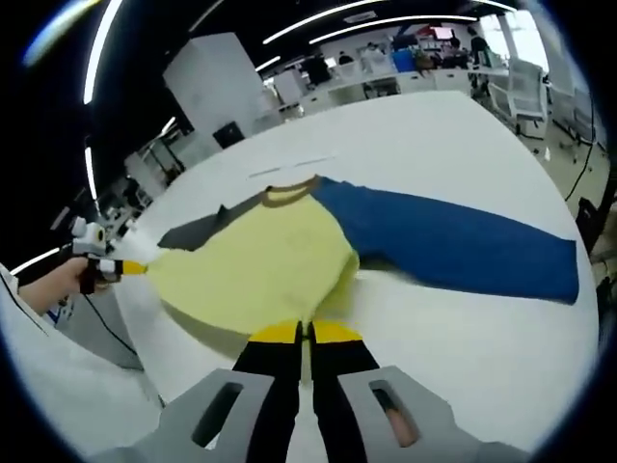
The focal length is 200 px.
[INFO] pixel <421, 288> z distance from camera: 17 cm
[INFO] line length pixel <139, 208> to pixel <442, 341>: 585 cm
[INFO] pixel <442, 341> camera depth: 12 cm
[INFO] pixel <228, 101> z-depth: 257 cm
